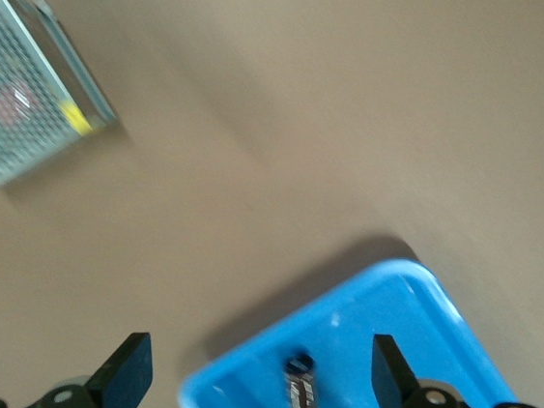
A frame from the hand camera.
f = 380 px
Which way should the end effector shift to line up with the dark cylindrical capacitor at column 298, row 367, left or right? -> right
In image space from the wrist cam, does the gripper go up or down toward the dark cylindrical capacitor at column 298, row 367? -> down
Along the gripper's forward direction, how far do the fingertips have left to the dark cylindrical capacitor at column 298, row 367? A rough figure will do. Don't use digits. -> seventeen centimetres
